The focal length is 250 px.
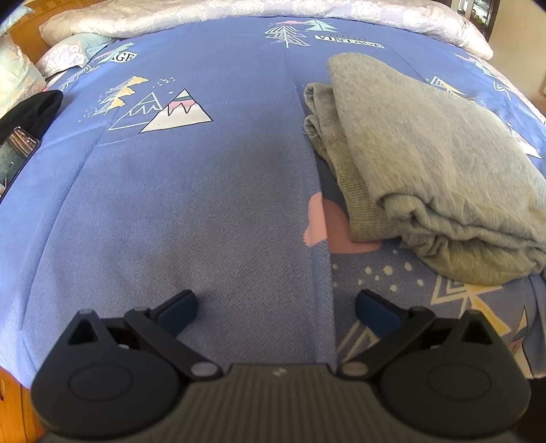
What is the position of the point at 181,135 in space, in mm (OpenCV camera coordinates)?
(-101, -103, 236)

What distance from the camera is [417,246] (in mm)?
147

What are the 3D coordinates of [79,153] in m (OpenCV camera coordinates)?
(-0.251, -0.103, 0.234)

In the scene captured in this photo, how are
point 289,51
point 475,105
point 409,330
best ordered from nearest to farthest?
point 409,330 → point 475,105 → point 289,51

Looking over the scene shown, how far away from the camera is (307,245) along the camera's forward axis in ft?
0.529

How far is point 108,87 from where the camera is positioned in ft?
1.102

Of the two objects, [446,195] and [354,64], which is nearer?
[446,195]

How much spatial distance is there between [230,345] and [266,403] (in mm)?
86

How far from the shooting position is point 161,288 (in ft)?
0.478

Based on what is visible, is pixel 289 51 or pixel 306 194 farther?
pixel 289 51

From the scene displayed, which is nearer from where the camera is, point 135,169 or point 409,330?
point 409,330

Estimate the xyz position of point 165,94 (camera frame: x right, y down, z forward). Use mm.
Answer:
(-160, -197, 293)

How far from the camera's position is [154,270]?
0.500 feet

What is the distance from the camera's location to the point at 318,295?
5.56 inches

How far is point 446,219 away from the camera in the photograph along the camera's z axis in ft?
0.413

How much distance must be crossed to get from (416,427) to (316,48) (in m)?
0.539

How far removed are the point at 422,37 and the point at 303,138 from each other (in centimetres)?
83.3

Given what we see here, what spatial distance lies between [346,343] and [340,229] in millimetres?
76

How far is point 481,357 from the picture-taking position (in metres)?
0.051

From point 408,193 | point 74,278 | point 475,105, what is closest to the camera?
point 408,193

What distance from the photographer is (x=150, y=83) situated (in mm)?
321

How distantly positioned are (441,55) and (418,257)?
73.0 centimetres
